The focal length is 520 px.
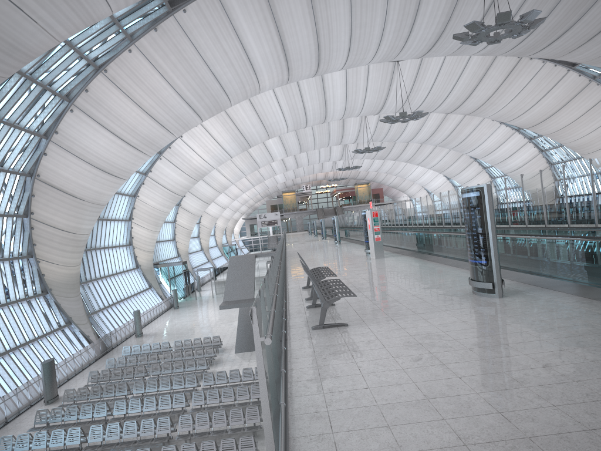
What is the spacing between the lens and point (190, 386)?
2128cm

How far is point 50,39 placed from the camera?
1652 cm

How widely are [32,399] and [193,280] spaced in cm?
3114

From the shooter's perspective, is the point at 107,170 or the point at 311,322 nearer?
the point at 311,322

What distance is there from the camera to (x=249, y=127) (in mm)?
47043

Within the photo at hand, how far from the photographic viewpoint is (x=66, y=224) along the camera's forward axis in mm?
30385

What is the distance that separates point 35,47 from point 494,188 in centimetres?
1459

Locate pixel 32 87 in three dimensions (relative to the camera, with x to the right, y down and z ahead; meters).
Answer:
(-11.82, -6.07, 22.96)

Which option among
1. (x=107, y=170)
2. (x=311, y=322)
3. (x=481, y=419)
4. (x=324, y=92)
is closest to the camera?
(x=481, y=419)

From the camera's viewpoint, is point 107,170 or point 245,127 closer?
point 107,170

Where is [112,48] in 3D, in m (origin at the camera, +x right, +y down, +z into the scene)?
(-9.02, -8.48, 24.96)

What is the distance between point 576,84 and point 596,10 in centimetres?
1761

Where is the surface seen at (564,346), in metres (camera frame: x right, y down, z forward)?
(2.73, 1.25, 5.39)

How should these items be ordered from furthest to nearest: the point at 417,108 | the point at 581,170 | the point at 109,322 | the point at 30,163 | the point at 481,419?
the point at 417,108, the point at 109,322, the point at 30,163, the point at 581,170, the point at 481,419

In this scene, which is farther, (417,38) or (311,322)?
(417,38)

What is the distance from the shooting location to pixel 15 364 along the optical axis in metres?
24.0

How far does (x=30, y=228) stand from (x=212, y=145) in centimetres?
2090

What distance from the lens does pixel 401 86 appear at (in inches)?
1829

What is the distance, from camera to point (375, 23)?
29.1 metres

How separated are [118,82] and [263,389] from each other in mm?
26355

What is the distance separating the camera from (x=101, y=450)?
16792 millimetres

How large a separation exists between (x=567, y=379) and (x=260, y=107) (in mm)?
42844

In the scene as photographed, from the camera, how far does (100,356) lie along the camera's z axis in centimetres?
3132
